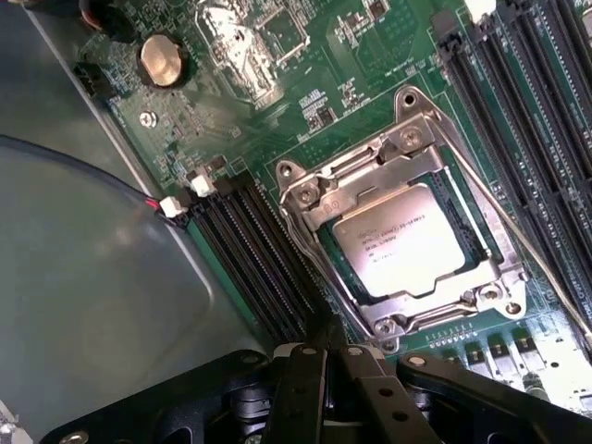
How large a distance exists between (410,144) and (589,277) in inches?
3.32

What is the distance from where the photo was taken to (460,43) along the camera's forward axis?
11.3 centimetres

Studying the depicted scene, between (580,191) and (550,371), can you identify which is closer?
(580,191)

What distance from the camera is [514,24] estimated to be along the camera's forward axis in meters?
0.115

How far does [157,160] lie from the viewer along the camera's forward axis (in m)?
0.178

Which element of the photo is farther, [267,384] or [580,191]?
[580,191]

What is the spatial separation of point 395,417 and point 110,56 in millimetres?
183

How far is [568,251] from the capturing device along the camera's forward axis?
0.440ft

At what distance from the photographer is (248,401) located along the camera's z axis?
10.1cm

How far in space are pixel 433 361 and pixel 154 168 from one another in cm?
14.9

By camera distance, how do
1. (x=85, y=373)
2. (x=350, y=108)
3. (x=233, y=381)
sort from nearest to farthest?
1. (x=233, y=381)
2. (x=85, y=373)
3. (x=350, y=108)

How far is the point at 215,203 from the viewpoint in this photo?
0.165m

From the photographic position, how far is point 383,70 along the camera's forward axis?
13.5cm

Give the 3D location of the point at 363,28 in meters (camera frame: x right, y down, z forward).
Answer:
(0.025, -0.072, 0.132)

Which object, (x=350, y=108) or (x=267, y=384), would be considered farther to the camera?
(x=350, y=108)

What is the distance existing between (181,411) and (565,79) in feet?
0.494

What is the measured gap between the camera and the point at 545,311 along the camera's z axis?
0.147 metres

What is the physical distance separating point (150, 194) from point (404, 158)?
0.119 meters

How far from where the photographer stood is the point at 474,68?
0.407ft

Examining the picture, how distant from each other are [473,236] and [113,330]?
0.465 ft

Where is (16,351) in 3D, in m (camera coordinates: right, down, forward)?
(-0.083, 0.037, 0.106)

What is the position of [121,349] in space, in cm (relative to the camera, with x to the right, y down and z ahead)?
(-6.4, 4.6, 13.4)

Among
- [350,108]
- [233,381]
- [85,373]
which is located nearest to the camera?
[233,381]
